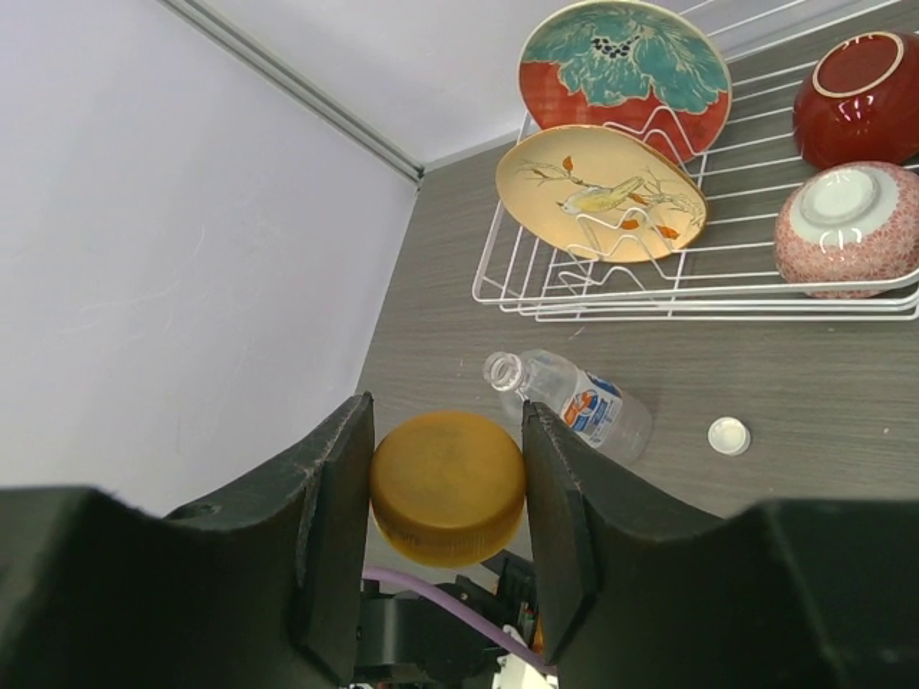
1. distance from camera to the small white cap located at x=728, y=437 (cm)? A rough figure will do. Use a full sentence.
The estimated depth of the small white cap located at x=728, y=437 from the camera is 47 cm.
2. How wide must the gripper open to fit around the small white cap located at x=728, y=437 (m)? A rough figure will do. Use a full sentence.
The small white cap located at x=728, y=437 is approximately 0.03 m in width.
